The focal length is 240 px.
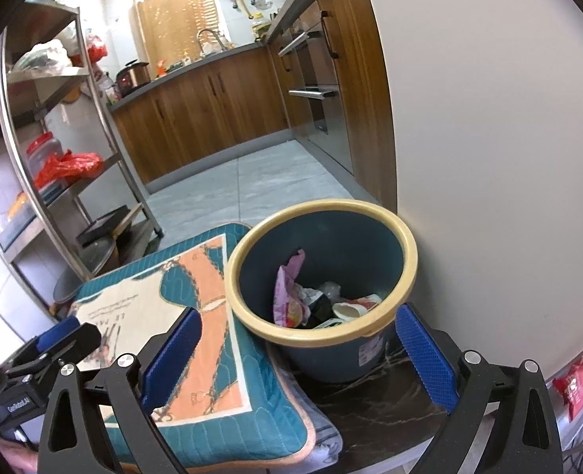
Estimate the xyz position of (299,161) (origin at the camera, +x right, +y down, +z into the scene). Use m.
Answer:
(0.042, -0.430, 1.336)

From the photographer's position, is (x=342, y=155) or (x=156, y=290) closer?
(x=156, y=290)

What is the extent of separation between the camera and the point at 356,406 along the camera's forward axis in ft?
1.16

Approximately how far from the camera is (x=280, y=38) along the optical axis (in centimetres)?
93.2

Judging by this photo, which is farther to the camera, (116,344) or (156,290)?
(156,290)

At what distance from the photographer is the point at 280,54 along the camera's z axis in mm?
891

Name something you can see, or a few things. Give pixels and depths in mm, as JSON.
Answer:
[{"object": "bin", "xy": [387, 236], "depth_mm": 341}]

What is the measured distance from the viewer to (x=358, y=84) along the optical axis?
487mm

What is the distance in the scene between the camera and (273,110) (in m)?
1.55

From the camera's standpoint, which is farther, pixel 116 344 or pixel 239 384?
pixel 116 344

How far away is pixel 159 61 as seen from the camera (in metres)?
1.51

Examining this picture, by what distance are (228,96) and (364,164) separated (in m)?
1.25

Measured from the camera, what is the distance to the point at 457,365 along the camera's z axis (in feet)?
0.19

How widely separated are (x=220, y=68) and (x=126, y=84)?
2.511 ft

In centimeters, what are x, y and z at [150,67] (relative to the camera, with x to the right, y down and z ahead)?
(-118.5, -140.5, 139.5)

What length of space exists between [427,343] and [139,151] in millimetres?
1954

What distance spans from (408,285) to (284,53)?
3.522 feet

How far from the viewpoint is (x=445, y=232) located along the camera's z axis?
9.17 inches
